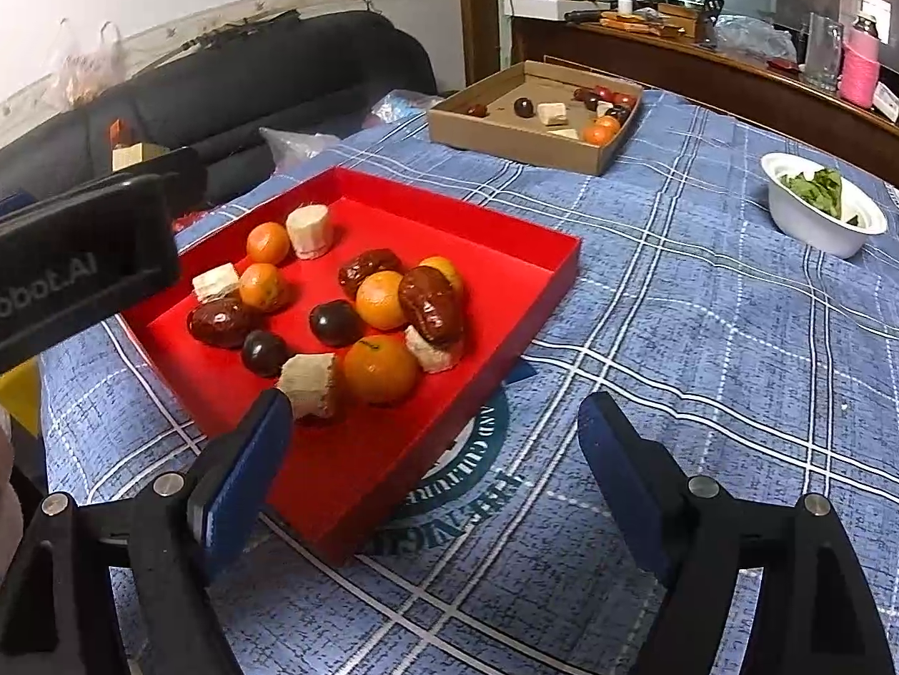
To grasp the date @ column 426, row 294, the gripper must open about 2.8 centimeters.
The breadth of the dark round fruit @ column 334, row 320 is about 2.9 centimeters.
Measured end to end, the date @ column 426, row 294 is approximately 4.6 centimeters.
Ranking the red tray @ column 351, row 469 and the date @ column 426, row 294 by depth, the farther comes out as the date.
